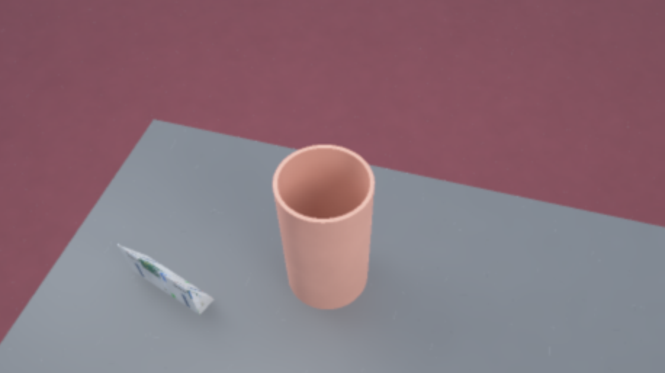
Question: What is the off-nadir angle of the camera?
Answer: 40 deg

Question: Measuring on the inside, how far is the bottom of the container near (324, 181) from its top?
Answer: 17.6 cm

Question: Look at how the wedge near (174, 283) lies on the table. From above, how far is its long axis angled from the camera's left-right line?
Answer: 35 deg

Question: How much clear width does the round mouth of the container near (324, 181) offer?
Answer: 9.5 cm

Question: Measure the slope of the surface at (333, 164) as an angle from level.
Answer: 90 deg

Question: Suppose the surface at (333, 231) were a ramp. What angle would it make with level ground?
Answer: 90 deg

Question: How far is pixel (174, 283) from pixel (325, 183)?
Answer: 20.8 cm

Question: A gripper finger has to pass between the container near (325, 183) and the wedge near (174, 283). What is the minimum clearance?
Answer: 9.4 cm

